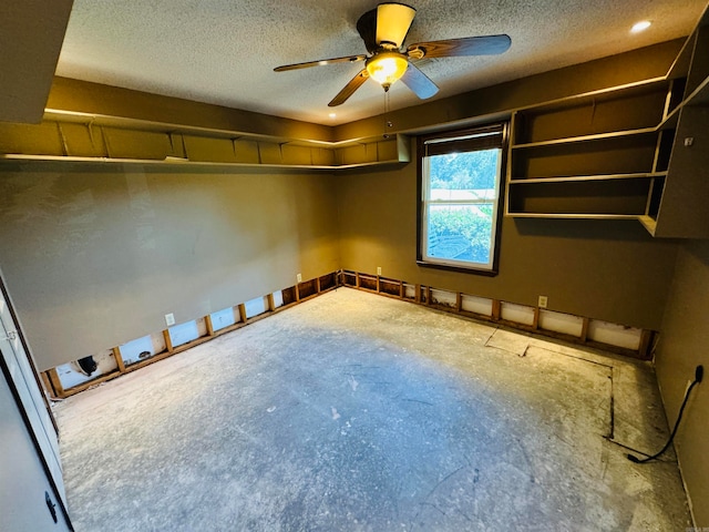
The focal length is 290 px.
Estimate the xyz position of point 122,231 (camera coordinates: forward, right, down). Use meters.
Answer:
(2.66, -2.12, -0.32)

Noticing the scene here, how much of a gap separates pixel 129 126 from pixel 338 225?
289 centimetres

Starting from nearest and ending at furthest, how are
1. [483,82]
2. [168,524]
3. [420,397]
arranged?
[168,524] < [420,397] < [483,82]

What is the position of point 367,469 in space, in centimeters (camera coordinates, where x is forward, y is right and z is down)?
(173, 8, 120)

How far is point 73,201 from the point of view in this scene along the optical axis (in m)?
2.38

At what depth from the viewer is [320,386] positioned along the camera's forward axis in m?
2.49

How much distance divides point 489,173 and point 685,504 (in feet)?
9.43

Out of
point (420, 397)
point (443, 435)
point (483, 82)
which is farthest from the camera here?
point (483, 82)

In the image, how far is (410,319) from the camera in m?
3.70

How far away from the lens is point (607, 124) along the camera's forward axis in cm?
247

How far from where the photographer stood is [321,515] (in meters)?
1.49

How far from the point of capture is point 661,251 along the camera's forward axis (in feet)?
7.89

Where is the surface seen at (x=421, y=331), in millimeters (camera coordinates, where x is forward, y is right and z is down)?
(3363, 774, 761)

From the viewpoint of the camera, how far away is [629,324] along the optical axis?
2.63 m

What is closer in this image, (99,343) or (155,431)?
(155,431)

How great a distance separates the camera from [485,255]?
3465 mm

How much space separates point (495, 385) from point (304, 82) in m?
3.09

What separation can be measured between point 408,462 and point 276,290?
2.86 meters

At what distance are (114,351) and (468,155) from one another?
13.9 ft

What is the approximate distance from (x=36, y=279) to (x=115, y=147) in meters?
1.25

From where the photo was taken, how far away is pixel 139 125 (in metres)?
2.55

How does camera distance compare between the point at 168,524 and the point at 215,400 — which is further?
the point at 215,400

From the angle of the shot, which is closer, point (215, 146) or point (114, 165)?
point (114, 165)
